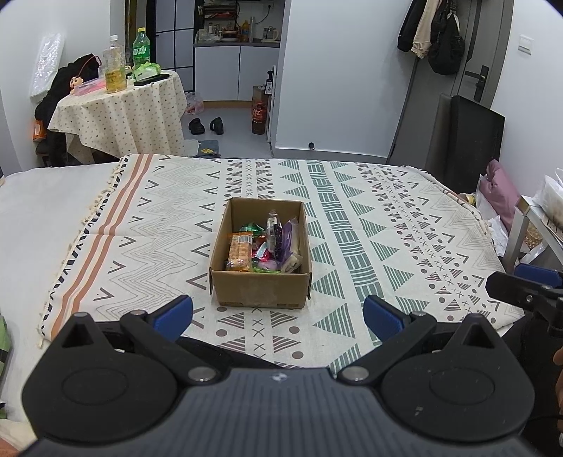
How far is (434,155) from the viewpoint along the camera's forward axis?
86.3 cm

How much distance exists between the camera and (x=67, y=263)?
1.453ft

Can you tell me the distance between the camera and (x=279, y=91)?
4.933ft

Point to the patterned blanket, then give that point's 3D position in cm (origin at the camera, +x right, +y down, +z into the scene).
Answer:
[369,225], at (22.9, -2.2, 63.6)

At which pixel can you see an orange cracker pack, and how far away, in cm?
(240,251), 44.5 cm

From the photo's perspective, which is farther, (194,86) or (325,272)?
(194,86)

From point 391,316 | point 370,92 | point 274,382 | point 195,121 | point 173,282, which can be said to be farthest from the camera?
point 195,121

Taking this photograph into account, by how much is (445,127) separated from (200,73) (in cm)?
242.8

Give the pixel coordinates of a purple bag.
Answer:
(286, 238)

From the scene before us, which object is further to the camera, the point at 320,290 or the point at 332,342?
the point at 320,290

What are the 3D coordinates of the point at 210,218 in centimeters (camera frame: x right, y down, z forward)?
(-16.3, -3.7, 60.7)

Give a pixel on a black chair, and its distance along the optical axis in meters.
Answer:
(475, 140), 0.771 meters

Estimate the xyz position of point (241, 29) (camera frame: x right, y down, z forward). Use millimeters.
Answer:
(-429, -2325, 2280)

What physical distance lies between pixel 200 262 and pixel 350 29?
5.233 ft

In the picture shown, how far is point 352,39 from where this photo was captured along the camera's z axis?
1.24m

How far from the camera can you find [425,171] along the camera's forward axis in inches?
35.59

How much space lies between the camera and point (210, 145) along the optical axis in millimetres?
1856

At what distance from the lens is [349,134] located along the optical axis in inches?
67.86

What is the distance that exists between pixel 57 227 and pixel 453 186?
1.33 m

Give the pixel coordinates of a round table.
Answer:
(119,106)

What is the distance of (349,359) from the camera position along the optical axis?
0.38 m

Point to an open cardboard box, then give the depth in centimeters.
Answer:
[261,289], 38.9 centimeters

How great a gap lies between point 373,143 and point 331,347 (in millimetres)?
1748
